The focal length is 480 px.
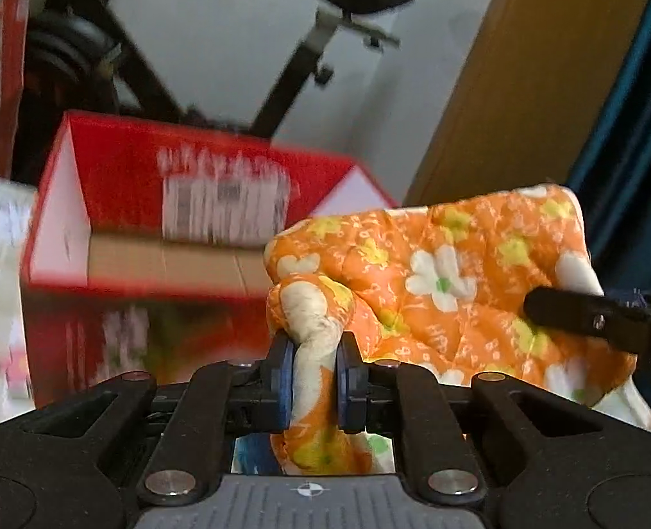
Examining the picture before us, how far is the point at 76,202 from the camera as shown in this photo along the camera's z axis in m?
0.384

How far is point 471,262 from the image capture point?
0.218 meters

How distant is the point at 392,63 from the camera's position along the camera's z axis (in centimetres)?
121.8

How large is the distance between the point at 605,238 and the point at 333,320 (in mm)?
944

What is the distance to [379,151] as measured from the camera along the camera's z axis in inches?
47.78

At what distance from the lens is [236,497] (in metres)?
0.059

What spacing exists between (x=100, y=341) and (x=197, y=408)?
0.196m

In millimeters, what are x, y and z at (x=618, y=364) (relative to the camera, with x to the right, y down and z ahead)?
(128, 46, 180)

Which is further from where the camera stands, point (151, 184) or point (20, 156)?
point (20, 156)

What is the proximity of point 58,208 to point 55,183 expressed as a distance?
19mm

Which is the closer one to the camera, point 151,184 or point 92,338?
point 92,338

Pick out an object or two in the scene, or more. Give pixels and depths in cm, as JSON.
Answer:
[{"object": "orange floral quilted cloth", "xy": [455, 282], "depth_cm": 21.3}, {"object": "open red strawberry box", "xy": [192, 205], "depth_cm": 46.2}]

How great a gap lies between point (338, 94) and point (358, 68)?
0.324ft

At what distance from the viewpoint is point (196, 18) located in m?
1.157

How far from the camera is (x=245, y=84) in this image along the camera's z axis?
4.231ft

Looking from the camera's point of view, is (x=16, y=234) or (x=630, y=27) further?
(x=630, y=27)

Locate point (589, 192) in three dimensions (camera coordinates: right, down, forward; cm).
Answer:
(55.5, -14.1, 89.0)

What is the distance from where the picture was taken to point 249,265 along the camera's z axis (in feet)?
1.637
